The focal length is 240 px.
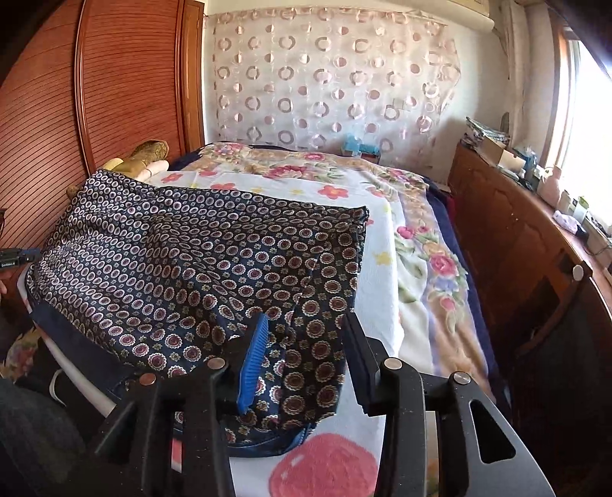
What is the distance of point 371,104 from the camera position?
165.0cm

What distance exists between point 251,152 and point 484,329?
5.011 ft

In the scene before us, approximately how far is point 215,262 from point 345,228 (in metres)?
0.153

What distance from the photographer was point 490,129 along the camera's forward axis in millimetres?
1271

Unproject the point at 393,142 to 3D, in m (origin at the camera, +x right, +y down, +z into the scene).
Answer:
(0.756, -1.023, 1.789)

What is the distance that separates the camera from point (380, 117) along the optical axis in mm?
1703

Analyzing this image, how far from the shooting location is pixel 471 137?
4.562 feet

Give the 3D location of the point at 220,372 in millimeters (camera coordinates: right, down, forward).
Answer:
(-30, 39, 76)

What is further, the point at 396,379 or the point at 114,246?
the point at 114,246

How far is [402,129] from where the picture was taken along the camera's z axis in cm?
169.3

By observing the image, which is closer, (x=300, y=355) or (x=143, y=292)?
(x=300, y=355)

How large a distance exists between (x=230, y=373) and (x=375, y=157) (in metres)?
1.988

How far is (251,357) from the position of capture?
90mm

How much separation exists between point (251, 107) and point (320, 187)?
1995mm

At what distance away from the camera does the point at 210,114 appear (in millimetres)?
1972

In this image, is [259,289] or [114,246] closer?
[259,289]

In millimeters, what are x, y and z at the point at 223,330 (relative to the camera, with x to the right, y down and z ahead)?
(-65, 54, 179)

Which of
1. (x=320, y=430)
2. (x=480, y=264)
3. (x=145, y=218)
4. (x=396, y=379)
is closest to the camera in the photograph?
(x=396, y=379)

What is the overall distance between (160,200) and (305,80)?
1.928 m

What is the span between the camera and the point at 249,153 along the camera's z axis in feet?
4.636

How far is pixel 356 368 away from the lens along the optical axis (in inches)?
3.45

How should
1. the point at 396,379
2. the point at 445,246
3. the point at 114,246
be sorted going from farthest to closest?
the point at 445,246
the point at 114,246
the point at 396,379

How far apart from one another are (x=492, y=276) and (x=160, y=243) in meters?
1.470
